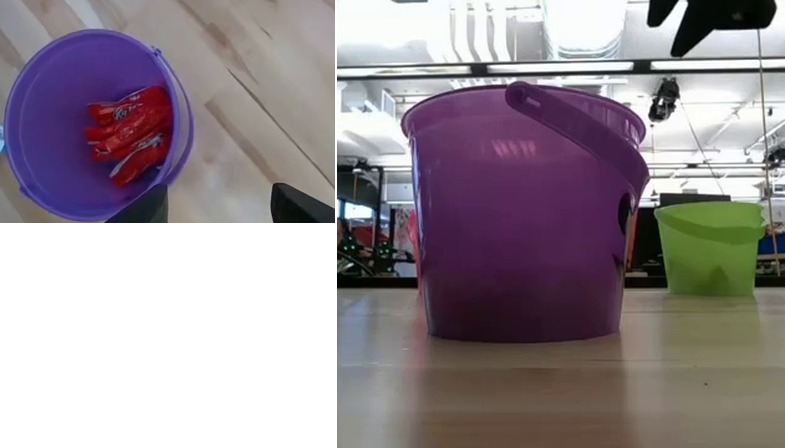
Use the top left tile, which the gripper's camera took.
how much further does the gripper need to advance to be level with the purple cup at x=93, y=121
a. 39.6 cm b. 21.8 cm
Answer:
b
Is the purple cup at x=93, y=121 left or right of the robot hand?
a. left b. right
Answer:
a
